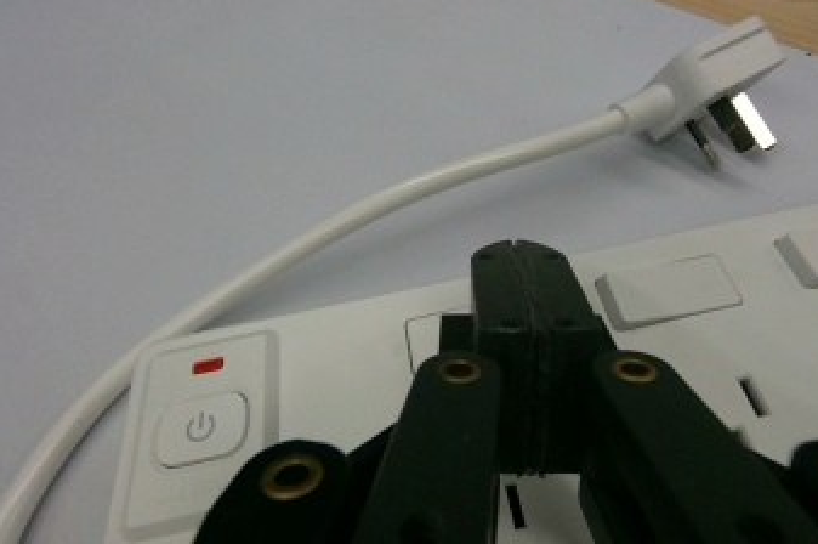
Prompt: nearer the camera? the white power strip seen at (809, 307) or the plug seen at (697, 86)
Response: white power strip

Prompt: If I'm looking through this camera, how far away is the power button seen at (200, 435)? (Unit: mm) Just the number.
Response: 104

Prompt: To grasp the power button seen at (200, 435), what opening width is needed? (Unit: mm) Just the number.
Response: 18

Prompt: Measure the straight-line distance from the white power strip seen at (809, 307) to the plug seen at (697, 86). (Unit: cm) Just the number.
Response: 7.1

